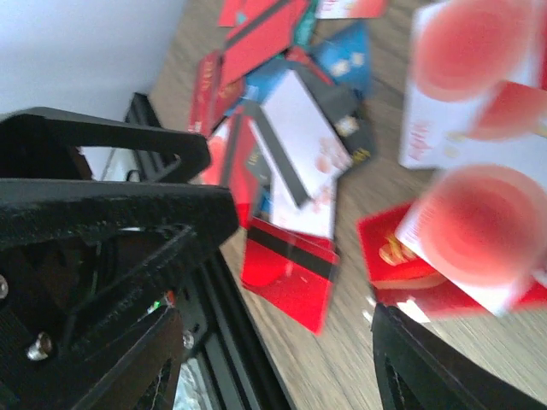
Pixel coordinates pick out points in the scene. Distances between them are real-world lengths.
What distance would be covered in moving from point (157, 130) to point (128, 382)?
108mm

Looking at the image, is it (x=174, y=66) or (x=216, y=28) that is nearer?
(x=216, y=28)

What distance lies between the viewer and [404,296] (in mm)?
167

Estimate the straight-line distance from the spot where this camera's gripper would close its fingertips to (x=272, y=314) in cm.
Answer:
14.9

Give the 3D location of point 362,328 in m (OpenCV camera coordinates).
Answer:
(0.050, 0.068, 0.183)

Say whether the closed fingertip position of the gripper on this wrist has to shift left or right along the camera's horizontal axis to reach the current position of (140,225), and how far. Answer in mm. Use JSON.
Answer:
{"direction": "left", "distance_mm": 37}

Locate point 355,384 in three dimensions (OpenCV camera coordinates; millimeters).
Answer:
(46, 99, 183)

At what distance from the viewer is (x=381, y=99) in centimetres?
18.9

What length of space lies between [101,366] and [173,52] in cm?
43.5

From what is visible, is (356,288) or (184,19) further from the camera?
(184,19)

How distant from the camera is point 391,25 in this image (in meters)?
0.190

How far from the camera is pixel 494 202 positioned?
0.464 ft

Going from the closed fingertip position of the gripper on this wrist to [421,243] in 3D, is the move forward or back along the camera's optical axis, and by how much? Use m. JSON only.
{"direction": "forward", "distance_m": 0.068}

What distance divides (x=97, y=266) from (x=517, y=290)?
0.291m

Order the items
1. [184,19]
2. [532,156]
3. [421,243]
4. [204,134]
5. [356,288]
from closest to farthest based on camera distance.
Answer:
[532,156]
[421,243]
[356,288]
[204,134]
[184,19]

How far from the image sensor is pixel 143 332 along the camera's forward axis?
0.075 metres

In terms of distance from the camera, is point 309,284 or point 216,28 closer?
point 309,284

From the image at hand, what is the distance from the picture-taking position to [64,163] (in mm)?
142

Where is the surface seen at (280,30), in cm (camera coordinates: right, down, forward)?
(0.7, -13.2, 25.1)

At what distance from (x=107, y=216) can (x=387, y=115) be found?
0.156 meters

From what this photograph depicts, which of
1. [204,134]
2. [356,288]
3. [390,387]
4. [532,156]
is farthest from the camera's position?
[204,134]

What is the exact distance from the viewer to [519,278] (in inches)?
5.21

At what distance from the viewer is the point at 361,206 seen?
19.2 cm

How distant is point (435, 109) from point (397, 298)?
9.7 cm

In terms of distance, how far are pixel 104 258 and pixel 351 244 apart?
0.702 feet

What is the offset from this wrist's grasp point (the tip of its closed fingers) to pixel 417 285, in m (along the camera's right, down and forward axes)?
(0.070, 0.005, 0.067)

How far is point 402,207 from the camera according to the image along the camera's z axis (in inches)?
6.80
